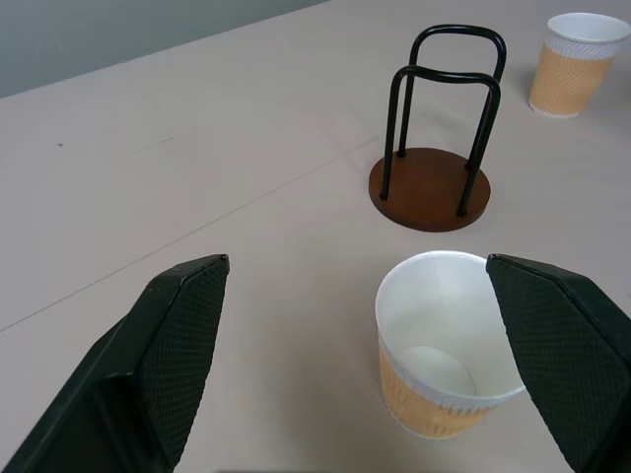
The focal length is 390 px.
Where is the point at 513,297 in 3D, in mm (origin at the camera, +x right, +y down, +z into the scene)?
(47, 14, 92)

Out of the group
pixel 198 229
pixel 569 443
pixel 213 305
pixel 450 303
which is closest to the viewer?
pixel 569 443

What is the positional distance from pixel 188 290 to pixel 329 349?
188 millimetres

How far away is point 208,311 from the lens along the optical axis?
89 mm

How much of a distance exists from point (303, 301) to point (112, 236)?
0.612 ft

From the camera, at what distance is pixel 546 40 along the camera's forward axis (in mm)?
384

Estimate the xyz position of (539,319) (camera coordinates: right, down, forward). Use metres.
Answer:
(0.047, 0.017, 0.080)

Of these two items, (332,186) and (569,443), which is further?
(332,186)

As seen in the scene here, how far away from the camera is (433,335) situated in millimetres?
231

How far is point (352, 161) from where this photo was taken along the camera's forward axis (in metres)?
0.382

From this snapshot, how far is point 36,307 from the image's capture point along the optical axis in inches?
11.62

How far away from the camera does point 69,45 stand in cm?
56.8

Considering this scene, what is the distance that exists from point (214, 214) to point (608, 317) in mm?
317

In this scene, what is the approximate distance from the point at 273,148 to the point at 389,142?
150 millimetres

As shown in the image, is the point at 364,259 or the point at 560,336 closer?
the point at 560,336

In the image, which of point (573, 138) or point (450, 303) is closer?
point (450, 303)

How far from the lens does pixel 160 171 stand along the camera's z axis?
396 millimetres

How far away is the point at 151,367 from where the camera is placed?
6.2cm

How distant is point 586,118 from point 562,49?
0.087 metres

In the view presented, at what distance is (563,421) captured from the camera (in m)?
0.073

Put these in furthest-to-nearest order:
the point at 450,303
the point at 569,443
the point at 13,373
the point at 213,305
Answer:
the point at 13,373 → the point at 450,303 → the point at 213,305 → the point at 569,443

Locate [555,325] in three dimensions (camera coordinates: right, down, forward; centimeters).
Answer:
(4.6, 1.7, 7.4)
